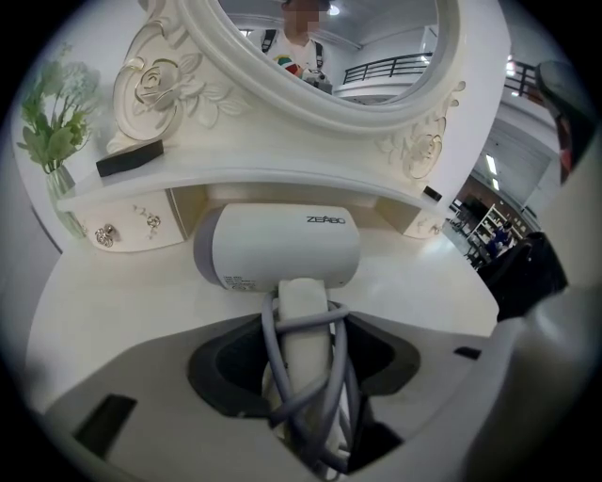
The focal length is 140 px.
what depth is the spot at column 173, row 203 at
Around 117 mm

Given the spot at column 293, row 374 and the spot at column 426, row 231, return the one farther from the camera.
The spot at column 426, row 231

Give me the depth of the spot at column 397, row 177.
Around 287 mm

Compute the norm of the vector from the spot at column 426, row 231 to the spot at column 293, row 374.
Around 375 mm

